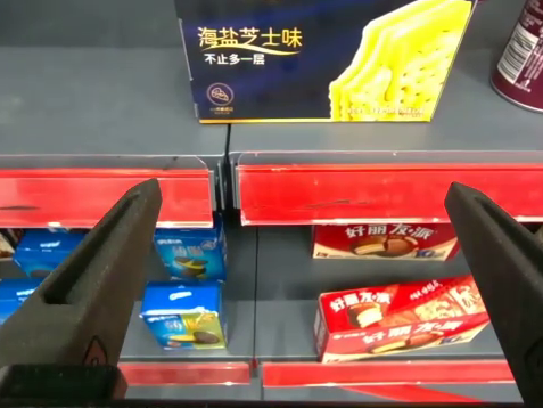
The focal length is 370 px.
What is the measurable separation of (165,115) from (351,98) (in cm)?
12.9

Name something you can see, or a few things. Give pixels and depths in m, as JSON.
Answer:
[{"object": "yellow box", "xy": [314, 56], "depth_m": 0.220}]

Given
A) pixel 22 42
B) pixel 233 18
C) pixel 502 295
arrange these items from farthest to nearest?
pixel 22 42, pixel 233 18, pixel 502 295

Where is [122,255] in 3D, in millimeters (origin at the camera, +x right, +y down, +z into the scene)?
(-37, 13, 94)

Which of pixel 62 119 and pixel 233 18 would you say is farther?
pixel 62 119

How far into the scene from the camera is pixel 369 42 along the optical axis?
214mm

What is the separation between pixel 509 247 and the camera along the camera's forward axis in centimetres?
9.1

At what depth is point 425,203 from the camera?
0.258 meters

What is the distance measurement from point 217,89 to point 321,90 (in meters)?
0.066

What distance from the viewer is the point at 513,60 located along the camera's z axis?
0.253m

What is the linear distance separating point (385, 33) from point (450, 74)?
115 millimetres

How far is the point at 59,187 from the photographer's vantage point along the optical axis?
23.7 centimetres

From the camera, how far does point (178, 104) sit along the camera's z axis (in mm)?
272

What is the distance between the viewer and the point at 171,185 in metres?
0.246

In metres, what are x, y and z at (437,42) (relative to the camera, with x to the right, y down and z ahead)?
(0.096, -0.093, 0.212)

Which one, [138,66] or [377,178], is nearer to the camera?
[377,178]

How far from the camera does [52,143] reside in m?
0.246

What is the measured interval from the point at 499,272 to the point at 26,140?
275 mm
